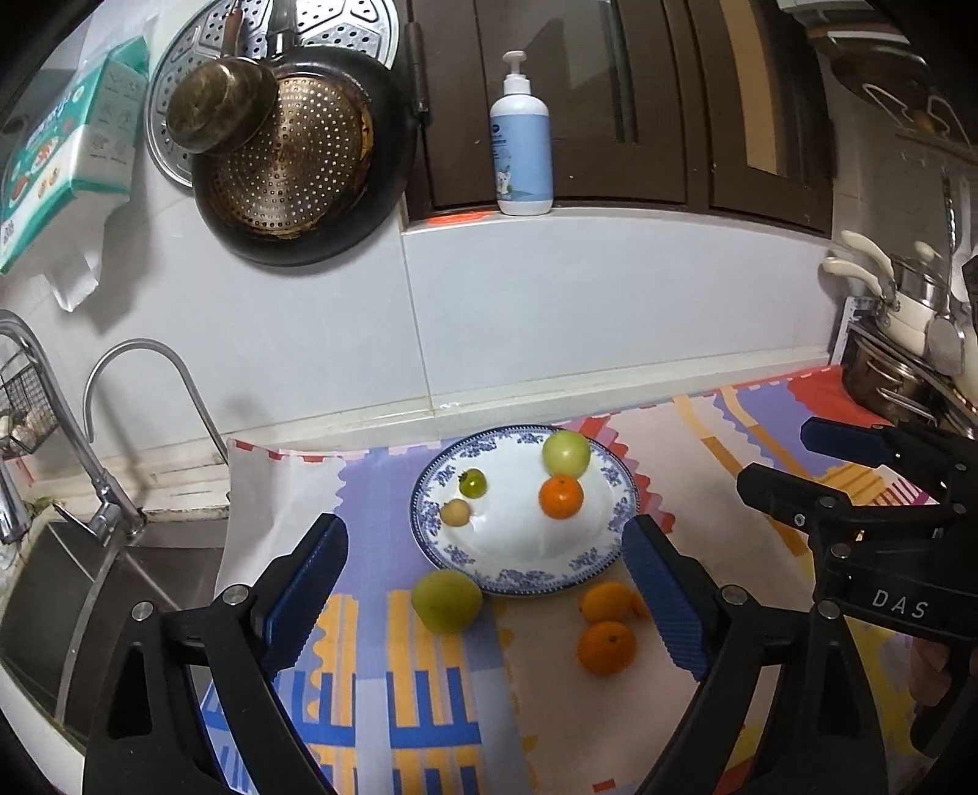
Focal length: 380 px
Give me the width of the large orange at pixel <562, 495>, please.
~4.0 cm

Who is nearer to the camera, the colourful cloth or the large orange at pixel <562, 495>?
The colourful cloth

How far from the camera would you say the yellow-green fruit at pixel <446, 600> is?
~23.4 cm

